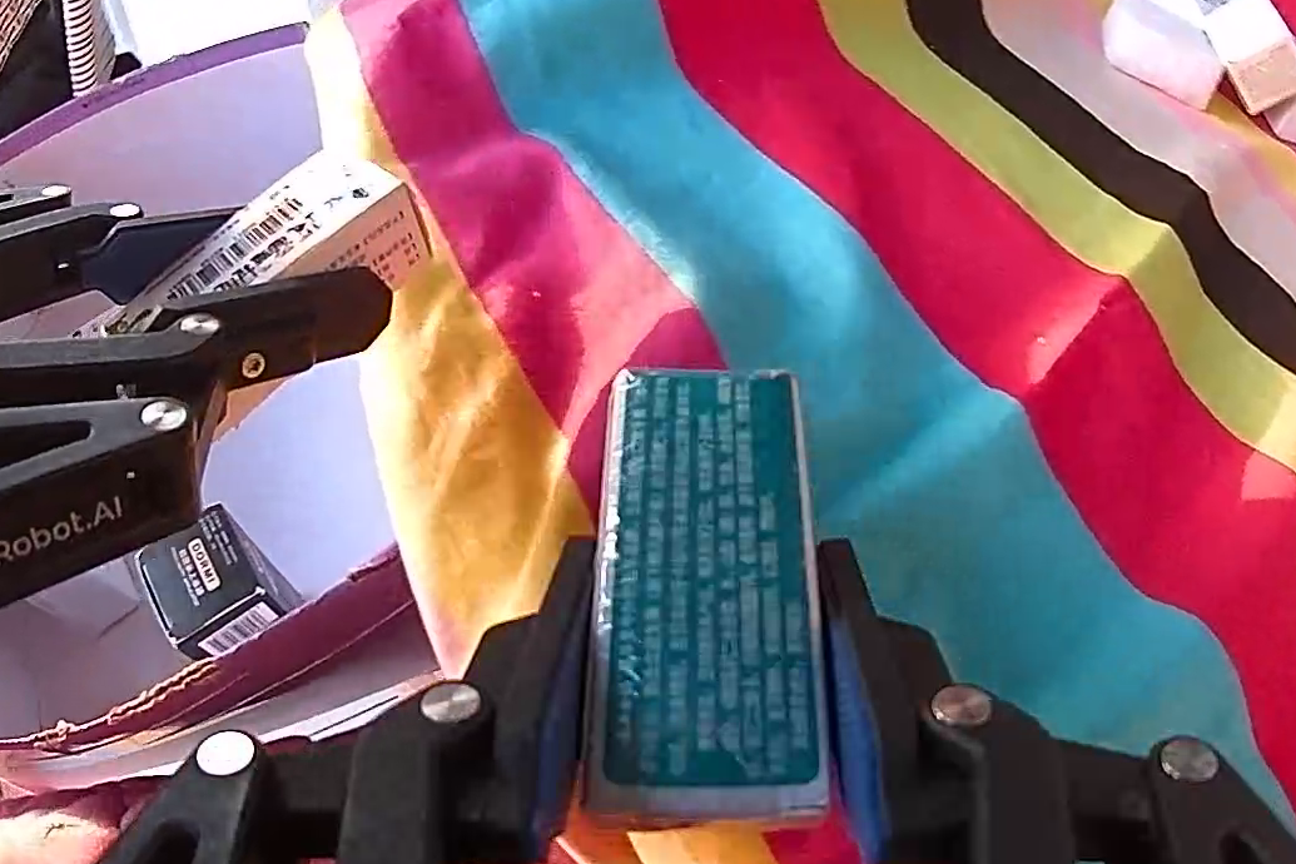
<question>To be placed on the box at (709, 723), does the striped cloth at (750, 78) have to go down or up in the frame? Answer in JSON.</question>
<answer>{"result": "down"}</answer>
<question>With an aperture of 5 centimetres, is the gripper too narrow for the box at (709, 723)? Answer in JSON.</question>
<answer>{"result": false}</answer>
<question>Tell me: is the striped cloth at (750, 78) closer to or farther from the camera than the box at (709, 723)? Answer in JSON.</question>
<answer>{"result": "farther"}</answer>
